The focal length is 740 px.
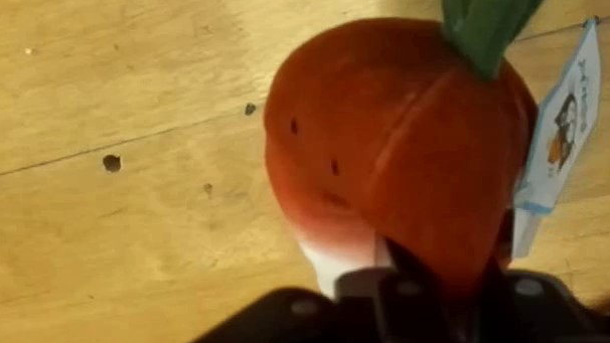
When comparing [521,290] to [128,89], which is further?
[128,89]

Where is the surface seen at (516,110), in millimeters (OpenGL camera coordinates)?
(44, 13, -156)

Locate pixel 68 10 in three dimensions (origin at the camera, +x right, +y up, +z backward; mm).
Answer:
(-105, 72, -324)

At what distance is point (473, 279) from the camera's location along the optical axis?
139 mm

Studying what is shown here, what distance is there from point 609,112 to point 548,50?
0.118 feet

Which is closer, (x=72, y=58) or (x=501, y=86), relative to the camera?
(x=501, y=86)

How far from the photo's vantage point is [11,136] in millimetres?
360

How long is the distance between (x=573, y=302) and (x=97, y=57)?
0.848 feet

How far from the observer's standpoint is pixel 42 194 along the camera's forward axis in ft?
1.219

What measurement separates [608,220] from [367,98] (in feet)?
0.673

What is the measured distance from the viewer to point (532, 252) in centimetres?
33.2

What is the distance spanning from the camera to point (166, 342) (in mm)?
399

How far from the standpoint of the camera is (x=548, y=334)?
115 mm

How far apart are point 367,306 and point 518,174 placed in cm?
4.8

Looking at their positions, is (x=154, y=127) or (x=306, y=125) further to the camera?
(x=154, y=127)

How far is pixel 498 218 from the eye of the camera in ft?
0.480

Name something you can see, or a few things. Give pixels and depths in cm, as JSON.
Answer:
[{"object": "red plush", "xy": [394, 128], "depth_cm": 14.5}]

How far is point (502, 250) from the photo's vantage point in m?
0.149
